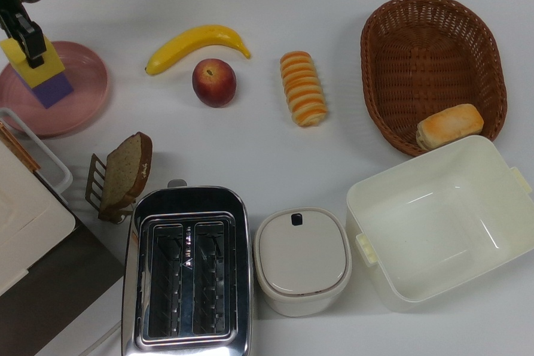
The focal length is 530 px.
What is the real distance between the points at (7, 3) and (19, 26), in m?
0.05
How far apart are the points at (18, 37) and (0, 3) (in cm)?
6.8
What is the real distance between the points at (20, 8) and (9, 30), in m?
0.05
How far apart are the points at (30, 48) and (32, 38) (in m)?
0.02
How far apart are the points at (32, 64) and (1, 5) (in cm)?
12.6
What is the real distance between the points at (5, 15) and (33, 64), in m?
0.09
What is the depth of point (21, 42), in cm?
79.6
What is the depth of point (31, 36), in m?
0.76
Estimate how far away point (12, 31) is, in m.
0.78
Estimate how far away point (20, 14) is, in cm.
75.9
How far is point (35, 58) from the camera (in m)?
0.83
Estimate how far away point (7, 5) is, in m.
0.73
